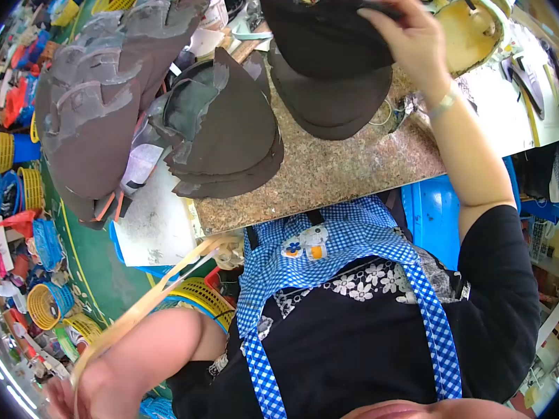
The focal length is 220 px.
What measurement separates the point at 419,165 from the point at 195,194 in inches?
15.15

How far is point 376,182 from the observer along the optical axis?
321 mm

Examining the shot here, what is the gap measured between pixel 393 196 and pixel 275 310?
351 mm

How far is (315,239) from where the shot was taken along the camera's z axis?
308mm

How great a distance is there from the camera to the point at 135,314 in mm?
189

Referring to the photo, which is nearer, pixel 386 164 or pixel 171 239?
pixel 386 164

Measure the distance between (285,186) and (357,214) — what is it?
0.151 meters

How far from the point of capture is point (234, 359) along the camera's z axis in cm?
17.9

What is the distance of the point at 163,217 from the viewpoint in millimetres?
358

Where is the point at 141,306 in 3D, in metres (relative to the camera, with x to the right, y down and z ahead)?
(-0.165, 0.116, 0.203)

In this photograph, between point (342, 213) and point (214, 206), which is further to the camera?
point (342, 213)

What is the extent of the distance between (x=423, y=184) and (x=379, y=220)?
34.0cm

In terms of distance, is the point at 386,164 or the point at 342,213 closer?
the point at 386,164

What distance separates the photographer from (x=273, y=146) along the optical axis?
0.320 metres

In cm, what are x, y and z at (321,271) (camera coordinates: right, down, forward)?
(4.6, 6.7, 22.7)

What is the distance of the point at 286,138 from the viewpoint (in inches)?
12.70

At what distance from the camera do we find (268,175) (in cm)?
33.2

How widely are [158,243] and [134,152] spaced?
17.7 centimetres

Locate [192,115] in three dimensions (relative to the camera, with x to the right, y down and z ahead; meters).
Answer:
(-0.136, -0.148, 0.298)

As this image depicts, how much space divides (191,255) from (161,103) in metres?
0.258

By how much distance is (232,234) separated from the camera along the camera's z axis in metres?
0.508
